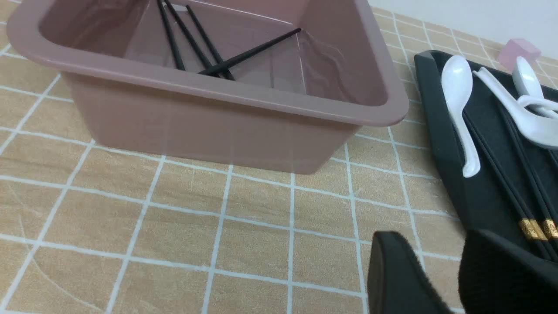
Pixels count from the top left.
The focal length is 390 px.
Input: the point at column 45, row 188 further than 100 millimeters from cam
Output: Yes.
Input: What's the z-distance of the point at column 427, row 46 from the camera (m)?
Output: 0.576 meters.
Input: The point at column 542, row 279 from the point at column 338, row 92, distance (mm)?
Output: 274 millimeters.
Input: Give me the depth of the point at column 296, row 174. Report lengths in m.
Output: 0.330 meters.
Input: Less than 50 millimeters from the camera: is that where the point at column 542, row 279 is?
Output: No.
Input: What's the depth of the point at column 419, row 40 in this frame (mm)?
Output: 583 millimeters.
